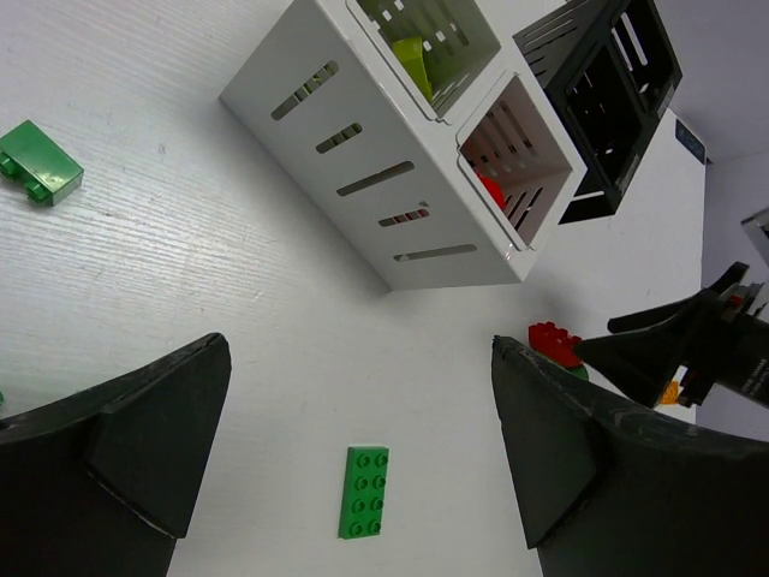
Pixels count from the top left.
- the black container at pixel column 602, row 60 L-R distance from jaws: 17.2 centimeters to the right.
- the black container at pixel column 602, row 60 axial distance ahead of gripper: 27.4 centimeters.
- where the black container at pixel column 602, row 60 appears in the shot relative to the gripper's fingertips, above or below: Above.
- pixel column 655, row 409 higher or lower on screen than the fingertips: Lower.
